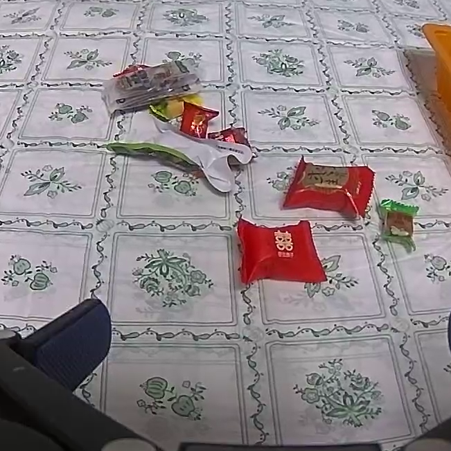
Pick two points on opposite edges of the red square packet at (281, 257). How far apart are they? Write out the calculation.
Physical size ~ 3.7 cm
Edge pixels: (281, 226), (282, 281)
Size in the image = sqrt((282 - 281)**2 + (281 - 226)**2) = 55 px
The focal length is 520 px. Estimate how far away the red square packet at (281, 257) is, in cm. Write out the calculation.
Distance from the camera = focal length * physical size / size in the image = 520 * 3.7 / 55 = 35.0 cm
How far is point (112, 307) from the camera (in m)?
0.320
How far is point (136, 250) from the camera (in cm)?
35.4
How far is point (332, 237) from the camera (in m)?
0.385
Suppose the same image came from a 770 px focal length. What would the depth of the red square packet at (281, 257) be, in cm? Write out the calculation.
Distance from the camera = focal length * physical size / size in the image = 770 * 3.7 / 55 = 51.8 cm
